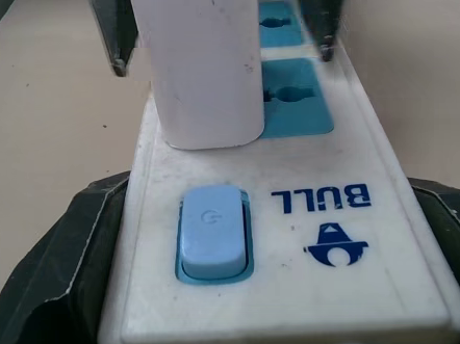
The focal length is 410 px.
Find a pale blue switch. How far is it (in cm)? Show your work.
Position in the image: (211, 240)
Opposite edges: (180, 232), (245, 232)
Size in the image = 245 − 180 = 65 px
Real size ≈ 1.1 cm
Distance from the camera = focal length × real size ÷ size in the image = 410 × 1.1 ÷ 65 = 6.9 cm
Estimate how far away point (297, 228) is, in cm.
7.3
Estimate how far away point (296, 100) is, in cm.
10.5
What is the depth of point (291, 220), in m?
0.074
